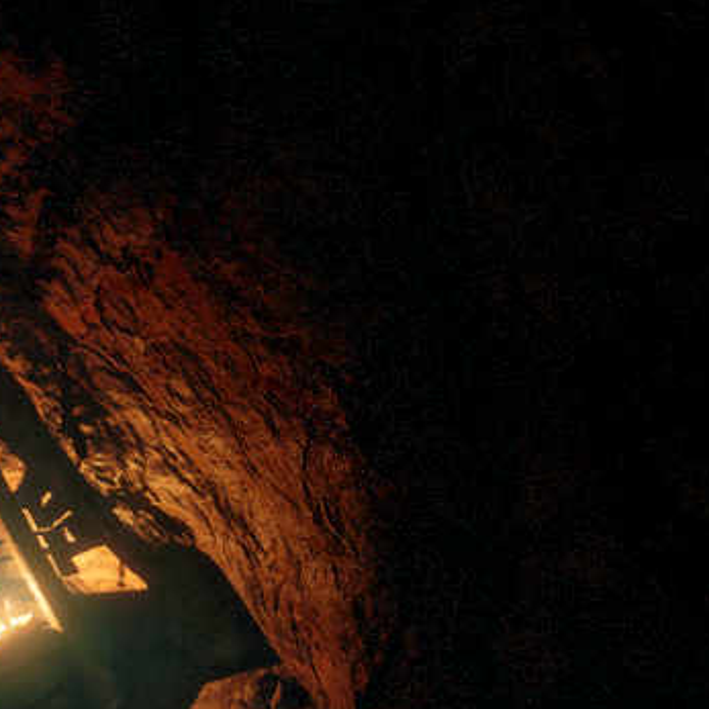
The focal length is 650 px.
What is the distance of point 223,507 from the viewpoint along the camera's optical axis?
4.32 metres

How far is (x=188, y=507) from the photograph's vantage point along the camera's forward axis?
15.3ft

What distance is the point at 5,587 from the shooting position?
8.23m

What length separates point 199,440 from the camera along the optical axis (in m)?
4.04

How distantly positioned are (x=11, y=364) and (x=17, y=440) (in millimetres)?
919

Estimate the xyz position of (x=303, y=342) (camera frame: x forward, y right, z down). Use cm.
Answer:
(296, -25, -4)

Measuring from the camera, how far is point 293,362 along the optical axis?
3054 millimetres

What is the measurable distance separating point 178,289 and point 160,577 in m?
3.03

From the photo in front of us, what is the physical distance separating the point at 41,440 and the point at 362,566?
3.48 meters

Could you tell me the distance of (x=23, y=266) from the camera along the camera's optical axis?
4.40 meters

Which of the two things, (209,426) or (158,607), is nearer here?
(209,426)

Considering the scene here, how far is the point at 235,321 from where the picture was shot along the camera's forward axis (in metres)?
3.31

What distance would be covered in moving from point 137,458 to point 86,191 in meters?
2.01

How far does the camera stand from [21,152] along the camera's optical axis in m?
3.88

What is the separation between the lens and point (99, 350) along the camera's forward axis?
440cm

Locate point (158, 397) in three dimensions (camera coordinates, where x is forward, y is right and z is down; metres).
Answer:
(4.11, -1.28, 0.28)

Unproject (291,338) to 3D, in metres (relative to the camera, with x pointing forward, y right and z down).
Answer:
(3.02, -0.31, -0.06)

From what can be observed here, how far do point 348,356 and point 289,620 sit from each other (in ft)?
7.38

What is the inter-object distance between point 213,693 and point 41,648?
1795 millimetres
